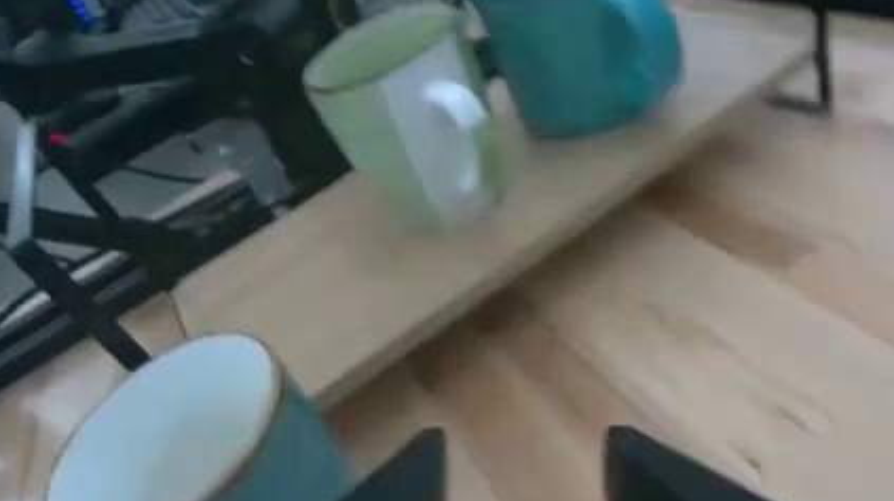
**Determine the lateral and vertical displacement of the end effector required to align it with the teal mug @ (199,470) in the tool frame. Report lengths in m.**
Left by 0.094 m, then down by 0.062 m.

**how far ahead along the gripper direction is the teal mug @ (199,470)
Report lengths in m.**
0.094 m.

